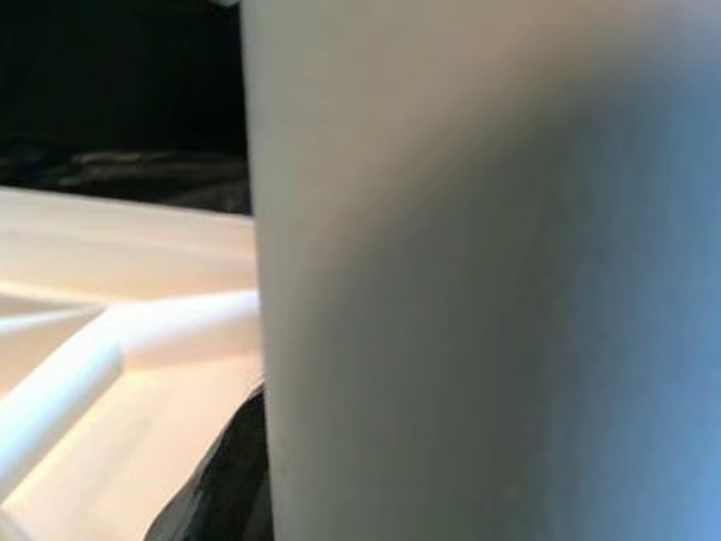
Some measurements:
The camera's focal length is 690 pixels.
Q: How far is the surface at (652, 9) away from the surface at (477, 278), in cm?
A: 2.1cm
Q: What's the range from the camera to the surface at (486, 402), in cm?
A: 5.1cm
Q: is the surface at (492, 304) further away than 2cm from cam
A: Yes
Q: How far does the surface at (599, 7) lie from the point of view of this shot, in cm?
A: 4.4cm
